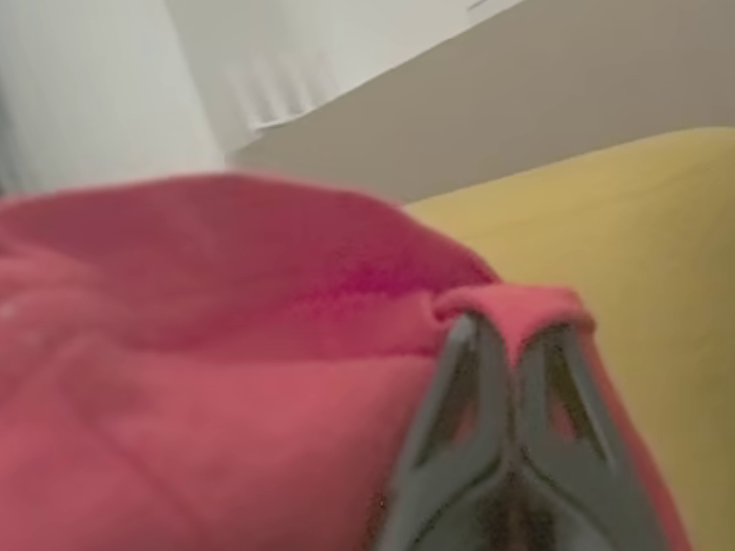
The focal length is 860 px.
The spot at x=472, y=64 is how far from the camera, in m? 1.216
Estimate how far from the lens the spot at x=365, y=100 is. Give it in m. 1.470
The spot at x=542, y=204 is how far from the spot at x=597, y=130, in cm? 29.7
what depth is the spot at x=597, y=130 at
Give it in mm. 1067
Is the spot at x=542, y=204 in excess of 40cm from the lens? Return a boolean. True
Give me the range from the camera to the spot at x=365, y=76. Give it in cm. 185.4
